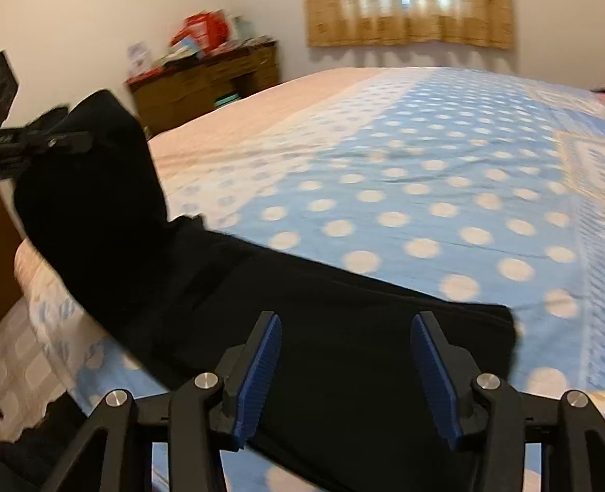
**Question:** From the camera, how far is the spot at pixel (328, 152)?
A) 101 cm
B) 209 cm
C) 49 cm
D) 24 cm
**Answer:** C

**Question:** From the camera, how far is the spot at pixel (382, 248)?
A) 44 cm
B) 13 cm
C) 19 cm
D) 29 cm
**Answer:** D

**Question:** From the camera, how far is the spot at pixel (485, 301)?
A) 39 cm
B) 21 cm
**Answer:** B

